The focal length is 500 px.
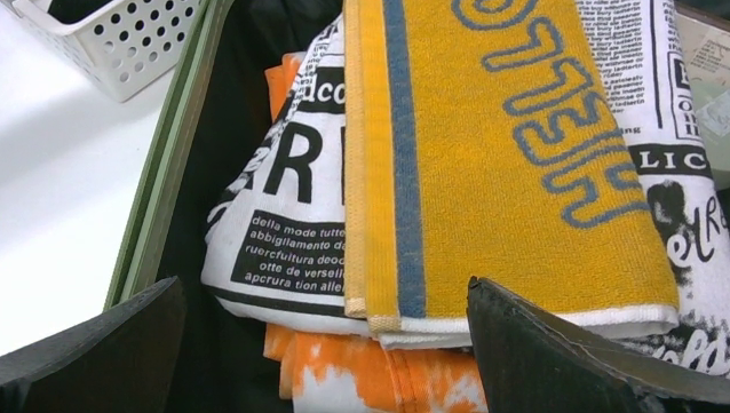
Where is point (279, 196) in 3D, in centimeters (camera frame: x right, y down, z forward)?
(-4.6, -0.5, 26.1)

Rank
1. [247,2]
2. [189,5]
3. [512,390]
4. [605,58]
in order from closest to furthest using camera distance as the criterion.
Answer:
[512,390] < [605,58] < [247,2] < [189,5]

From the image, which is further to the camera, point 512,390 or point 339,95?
point 339,95

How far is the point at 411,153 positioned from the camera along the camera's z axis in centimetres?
25.2

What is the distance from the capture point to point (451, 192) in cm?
23.8

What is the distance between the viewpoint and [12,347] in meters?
0.291

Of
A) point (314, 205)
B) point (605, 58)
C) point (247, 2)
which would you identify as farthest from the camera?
point (247, 2)

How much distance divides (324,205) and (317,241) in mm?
22

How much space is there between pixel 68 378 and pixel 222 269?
16.4 centimetres

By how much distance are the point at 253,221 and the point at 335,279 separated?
0.054 m

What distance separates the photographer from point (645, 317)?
0.636 ft

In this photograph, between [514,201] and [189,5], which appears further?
[189,5]

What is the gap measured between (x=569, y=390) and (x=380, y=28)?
9.78 inches

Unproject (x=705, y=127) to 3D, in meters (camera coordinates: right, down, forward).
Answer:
(0.211, -0.049, 0.325)

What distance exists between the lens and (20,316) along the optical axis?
30.2cm

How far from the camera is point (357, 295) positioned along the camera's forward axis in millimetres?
217

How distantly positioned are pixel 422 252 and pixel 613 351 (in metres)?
0.132

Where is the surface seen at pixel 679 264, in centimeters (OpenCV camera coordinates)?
(13.2, 2.5, 21.7)

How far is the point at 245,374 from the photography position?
0.812 ft

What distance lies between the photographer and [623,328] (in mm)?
201

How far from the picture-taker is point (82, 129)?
0.388m

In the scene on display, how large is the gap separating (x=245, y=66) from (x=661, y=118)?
0.246 metres

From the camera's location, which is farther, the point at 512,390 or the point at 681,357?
the point at 681,357
